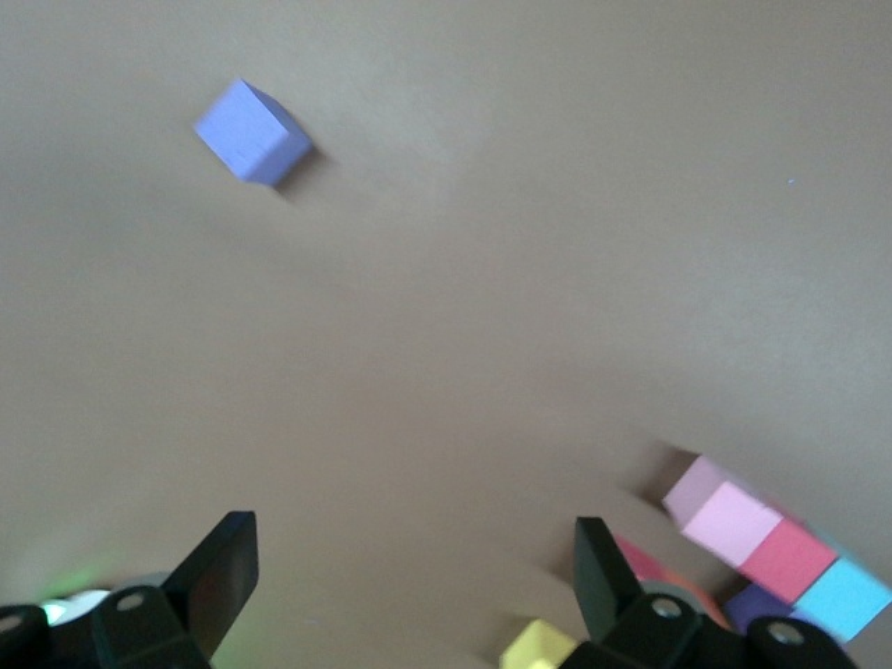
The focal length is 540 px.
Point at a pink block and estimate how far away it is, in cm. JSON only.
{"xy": [790, 558], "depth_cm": 45.6}
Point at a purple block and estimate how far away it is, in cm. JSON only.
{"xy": [245, 126], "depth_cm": 45.5}
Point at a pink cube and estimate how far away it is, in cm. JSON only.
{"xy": [714, 508], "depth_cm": 45.8}
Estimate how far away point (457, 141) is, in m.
0.49
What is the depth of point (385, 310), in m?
0.53
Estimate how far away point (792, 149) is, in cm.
46.3
